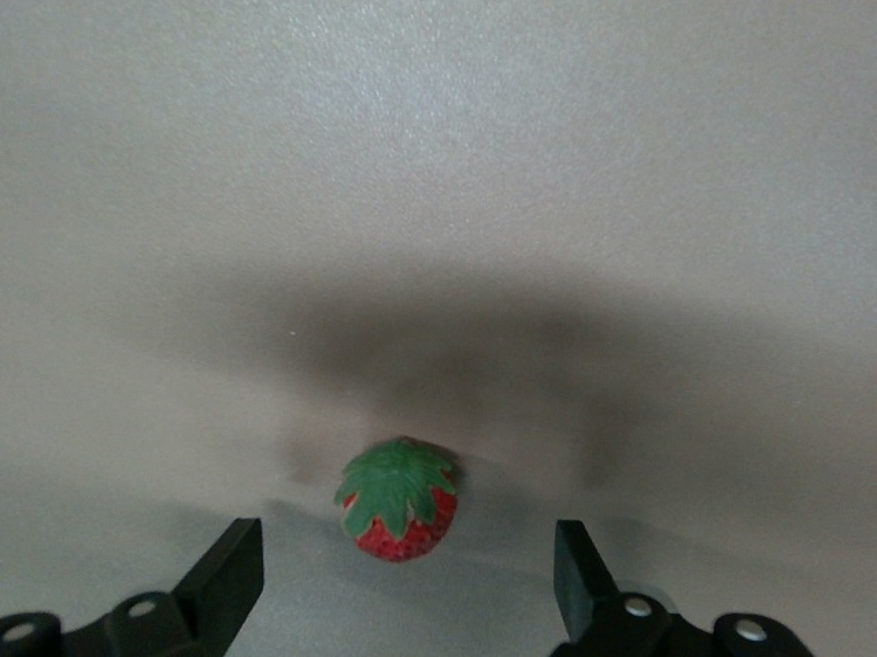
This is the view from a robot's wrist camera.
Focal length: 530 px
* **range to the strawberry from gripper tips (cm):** 3.5
